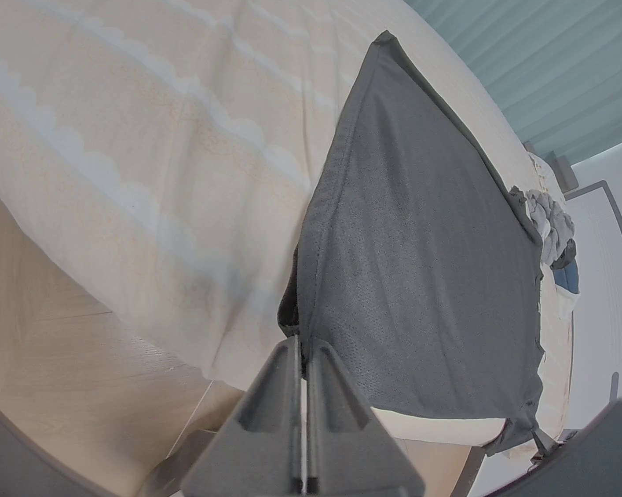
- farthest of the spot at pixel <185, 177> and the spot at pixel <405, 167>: the spot at pixel <405, 167>
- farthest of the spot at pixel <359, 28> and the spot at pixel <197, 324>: the spot at pixel <359, 28>
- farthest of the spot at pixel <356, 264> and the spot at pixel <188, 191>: the spot at pixel <356, 264>
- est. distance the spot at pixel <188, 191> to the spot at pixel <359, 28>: 37 cm
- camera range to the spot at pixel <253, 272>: 12 cm
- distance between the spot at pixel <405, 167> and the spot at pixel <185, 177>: 17 cm
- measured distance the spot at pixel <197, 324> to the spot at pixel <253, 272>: 4 cm
